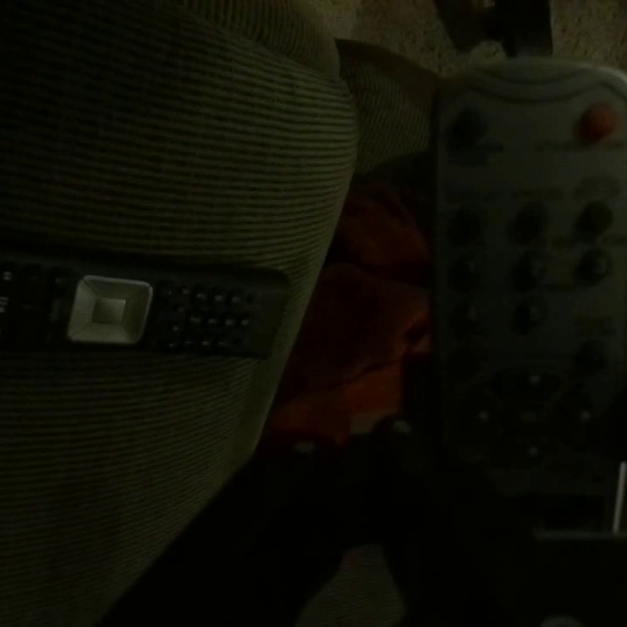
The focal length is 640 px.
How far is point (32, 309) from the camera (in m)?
0.277
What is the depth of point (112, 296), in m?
0.298
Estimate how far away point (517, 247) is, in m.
0.143
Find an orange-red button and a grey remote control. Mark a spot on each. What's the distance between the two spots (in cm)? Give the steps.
Orange-red button: pixel (600, 124), depth ≈ 13.7 cm
Grey remote control: pixel (538, 133), depth ≈ 13.9 cm
Difference across the image ≈ 1.3 cm
Depth difference = 13.9 − 13.7 = 0.2 cm
Distance = √(difference across the image² + depth difference²) = √(1.3² + 0.2²) = 1.3 cm
